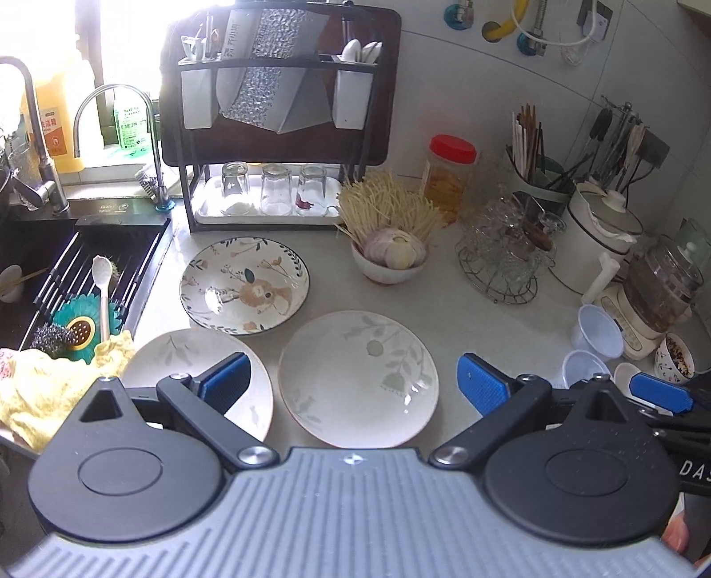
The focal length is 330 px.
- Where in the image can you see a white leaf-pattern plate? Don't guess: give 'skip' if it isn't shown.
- 357,378
